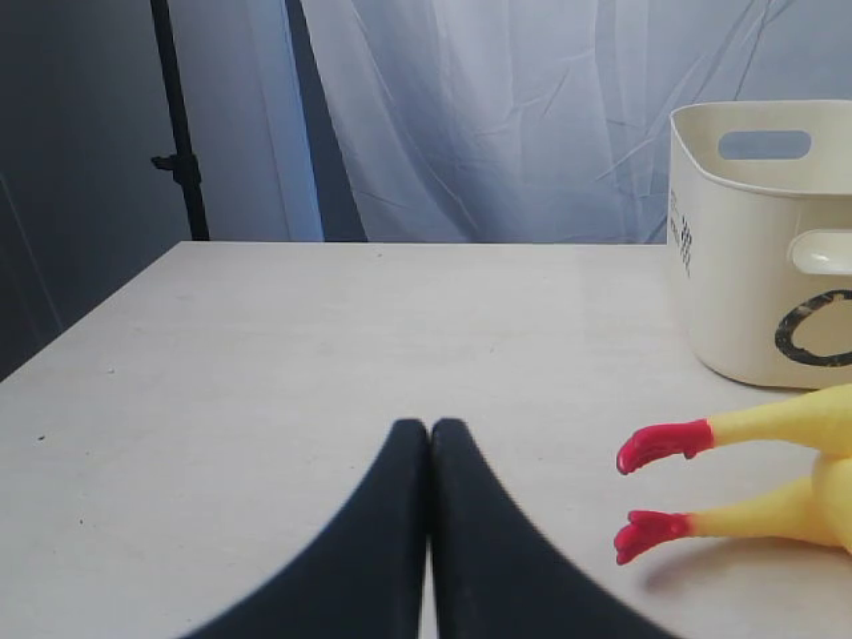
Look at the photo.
Lining up with the yellow rubber chicken — what's the left/right and up/down move for the gripper in mm?
The offset is 182 mm right and 138 mm down.
What is the forward (approach-axis) distance from the jaw tips to the yellow rubber chicken in mm?
Close to 159 mm.
